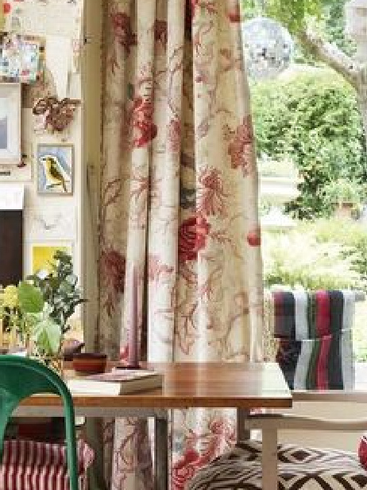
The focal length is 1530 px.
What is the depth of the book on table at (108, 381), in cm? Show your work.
Edges: (68, 388), (161, 376)
Actual span ≈ 22.7 cm
Apparent span = √((161 − 68)² + (388 − 376)²) = 94 px
Distance = focal length × actual span / apparent span = 1530 × 22.7 / 94 = 369.5 cm
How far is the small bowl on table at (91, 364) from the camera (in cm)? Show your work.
Edges: (72, 363), (107, 363)
Actual span ≈ 9.2 cm
Apparent span = 107 − 72 = 35 px
Distance = focal length × actual span / apparent span = 1530 × 9.2 / 35 = 402.2 cm
